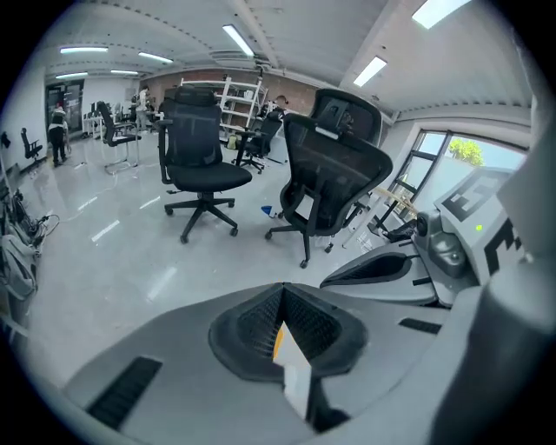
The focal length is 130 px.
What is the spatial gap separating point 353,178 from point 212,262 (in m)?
0.951

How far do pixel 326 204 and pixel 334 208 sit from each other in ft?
0.169

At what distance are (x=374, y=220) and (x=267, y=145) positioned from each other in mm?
2974

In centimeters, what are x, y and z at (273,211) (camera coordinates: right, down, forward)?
(-8.6, -10.5, 151.3)

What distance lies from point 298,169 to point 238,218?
0.777 m

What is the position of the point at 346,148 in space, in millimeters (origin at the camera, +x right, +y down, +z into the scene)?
(251, -278, 435)

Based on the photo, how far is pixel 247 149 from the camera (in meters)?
2.159

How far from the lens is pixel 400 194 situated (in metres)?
2.756

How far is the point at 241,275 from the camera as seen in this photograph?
0.815 metres

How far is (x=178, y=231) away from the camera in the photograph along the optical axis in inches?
34.36

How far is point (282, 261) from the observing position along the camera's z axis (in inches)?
40.42

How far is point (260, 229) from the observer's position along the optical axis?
122.7 centimetres

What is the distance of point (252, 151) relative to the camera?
2.211 metres

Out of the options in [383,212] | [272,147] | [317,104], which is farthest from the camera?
[272,147]

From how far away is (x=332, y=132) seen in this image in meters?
0.406

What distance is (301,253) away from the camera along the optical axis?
45.90 inches

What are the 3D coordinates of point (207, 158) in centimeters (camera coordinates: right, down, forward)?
(-64.9, -54.9, 100.8)

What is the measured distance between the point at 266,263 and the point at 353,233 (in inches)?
42.65

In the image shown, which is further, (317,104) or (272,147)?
(272,147)

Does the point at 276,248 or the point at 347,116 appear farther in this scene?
the point at 276,248

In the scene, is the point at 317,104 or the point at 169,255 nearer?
the point at 317,104

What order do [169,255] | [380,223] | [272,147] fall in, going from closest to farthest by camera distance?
[169,255], [380,223], [272,147]

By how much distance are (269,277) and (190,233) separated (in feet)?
2.292
